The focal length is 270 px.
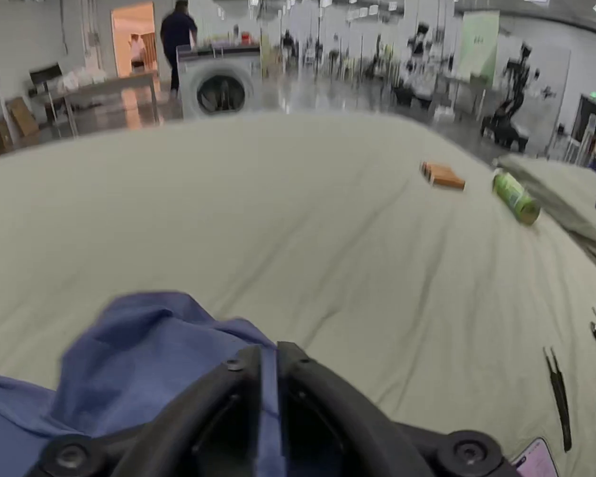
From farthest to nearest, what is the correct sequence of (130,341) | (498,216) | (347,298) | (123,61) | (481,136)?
(123,61)
(481,136)
(498,216)
(347,298)
(130,341)

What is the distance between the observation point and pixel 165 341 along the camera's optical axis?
0.148 metres

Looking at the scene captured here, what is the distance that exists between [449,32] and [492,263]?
24.587 feet

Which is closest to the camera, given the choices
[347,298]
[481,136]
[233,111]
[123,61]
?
[347,298]

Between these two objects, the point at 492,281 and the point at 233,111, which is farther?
the point at 233,111

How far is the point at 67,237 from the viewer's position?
0.302m

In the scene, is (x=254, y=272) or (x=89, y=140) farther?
(x=89, y=140)

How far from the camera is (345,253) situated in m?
0.314

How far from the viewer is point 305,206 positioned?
1.274 feet

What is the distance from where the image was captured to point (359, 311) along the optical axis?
0.826 ft

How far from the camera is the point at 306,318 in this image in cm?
24.3

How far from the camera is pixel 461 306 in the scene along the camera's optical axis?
25.6cm

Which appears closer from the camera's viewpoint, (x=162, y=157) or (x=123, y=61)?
(x=162, y=157)

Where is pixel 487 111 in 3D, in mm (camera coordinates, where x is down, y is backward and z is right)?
(-2206, -3727, 3451)

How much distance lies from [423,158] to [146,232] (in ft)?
1.976

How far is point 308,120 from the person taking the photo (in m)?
0.782

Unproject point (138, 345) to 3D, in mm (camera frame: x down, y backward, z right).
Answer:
(70, -144, -101)

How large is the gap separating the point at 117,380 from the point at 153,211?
0.291 metres

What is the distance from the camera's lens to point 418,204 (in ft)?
1.365

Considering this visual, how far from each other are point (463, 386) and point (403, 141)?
0.649m

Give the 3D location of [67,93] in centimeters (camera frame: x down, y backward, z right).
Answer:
(-106.2, -128.2, -166.6)

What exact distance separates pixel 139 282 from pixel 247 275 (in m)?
0.122

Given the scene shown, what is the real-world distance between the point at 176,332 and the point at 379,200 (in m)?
0.353
